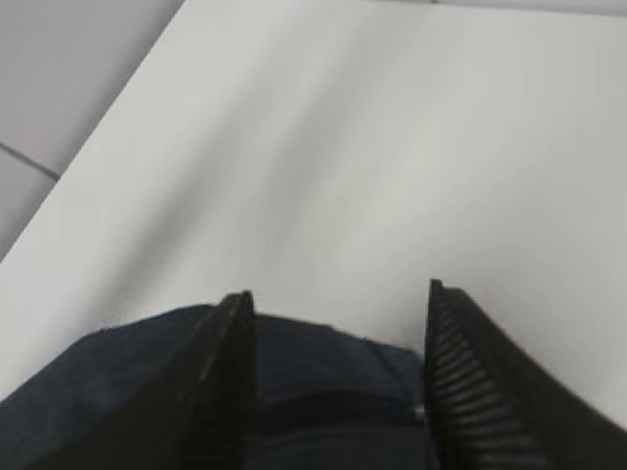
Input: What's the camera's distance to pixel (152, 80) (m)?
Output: 0.795 m
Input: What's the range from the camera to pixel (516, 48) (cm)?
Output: 45.3 cm
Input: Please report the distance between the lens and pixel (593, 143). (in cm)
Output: 37.8 cm
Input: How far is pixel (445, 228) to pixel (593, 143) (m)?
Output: 0.107 m
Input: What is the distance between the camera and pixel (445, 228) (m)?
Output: 0.414 m
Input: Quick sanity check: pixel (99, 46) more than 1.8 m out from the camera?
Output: no
